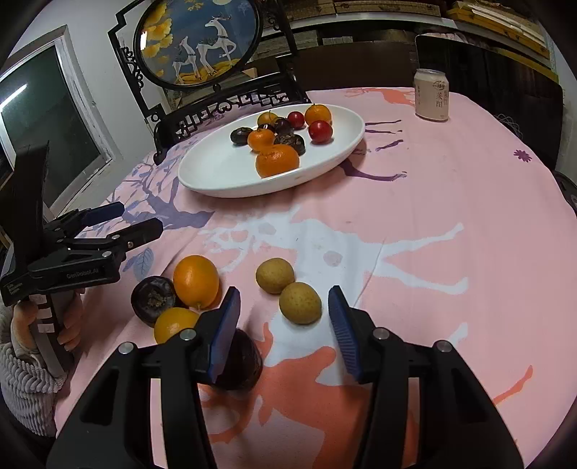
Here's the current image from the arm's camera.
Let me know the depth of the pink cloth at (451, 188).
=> Around 17.0 cm.
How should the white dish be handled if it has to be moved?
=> Keep it level and lift it gently so the round items inside don't roll out.
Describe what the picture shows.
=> Black gripper fingers reach over a table with a patterned pink covering, where round fruit-like items lie loose and in a white dish, with a can and a decorative disc in a black stand further back.
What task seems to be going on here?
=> The grippers seem to be picking up the loose round items, perhaps to put them in the white dish.
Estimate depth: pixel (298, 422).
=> Around 8.8 cm.
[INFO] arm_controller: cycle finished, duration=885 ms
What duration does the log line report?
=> The log line reports a duration of 885 ms.
